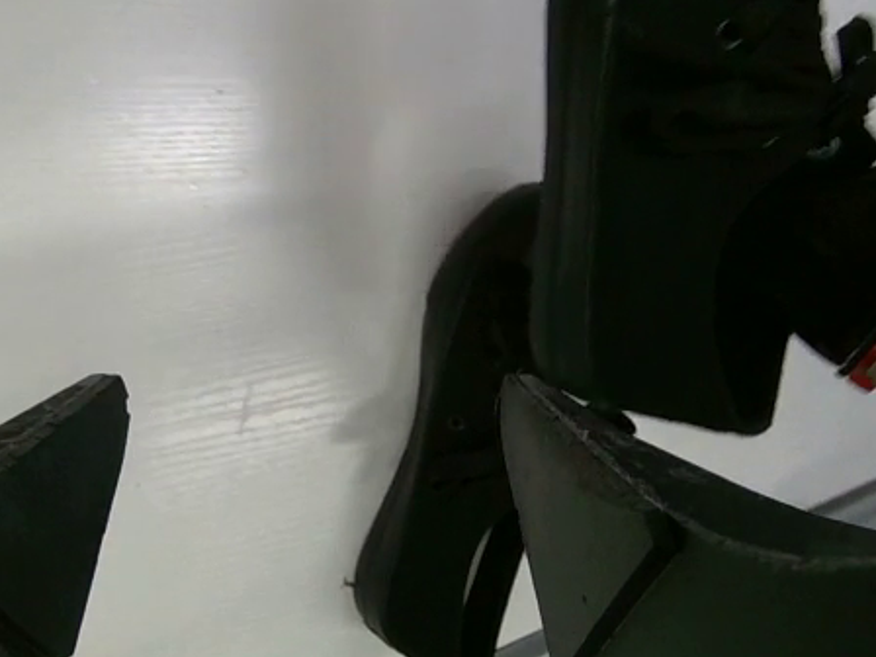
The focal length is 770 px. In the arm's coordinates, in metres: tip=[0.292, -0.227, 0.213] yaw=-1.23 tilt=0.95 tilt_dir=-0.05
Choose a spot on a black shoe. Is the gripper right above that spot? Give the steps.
Black shoe: at (695, 96)
Where the gripper would land: (111, 328)
Error right in the image ≈ 0.143 m
Error up in the image ≈ 0.075 m
Image right, in the arm's axes = (cos(yaw), sin(yaw)) = (cos(-1.23), sin(-1.23)) = (0.334, -0.942)
Image up, in the arm's axes = (-sin(yaw), cos(yaw)) = (0.942, 0.334)
Move = error right * image right + error up * image up = 0.143 * (0.334, -0.942) + 0.075 * (0.942, 0.334) = (0.118, -0.110) m
Goal = tip + move = (0.292, -0.227) + (0.118, -0.110) = (0.410, -0.337) m
Distance to move = sqrt(0.118^2 + (-0.110)^2) = 0.161 m
Lined up (within 0.02 m)? 0.161 >= 0.02, so no
